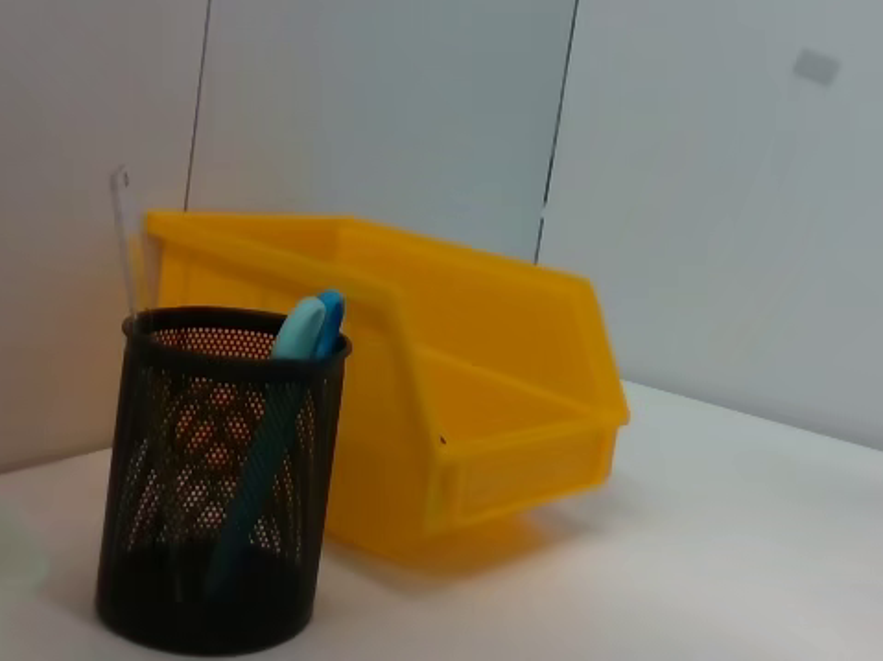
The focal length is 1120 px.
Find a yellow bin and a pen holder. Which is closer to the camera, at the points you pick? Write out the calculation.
Yellow bin: at (485, 411), depth ≈ 58.6 cm
Pen holder: at (211, 555), depth ≈ 38.5 cm
Compare the depths: 38.5 < 58.6
Closer to the camera: pen holder
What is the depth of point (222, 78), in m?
0.60
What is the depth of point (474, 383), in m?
0.59
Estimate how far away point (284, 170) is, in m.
0.66
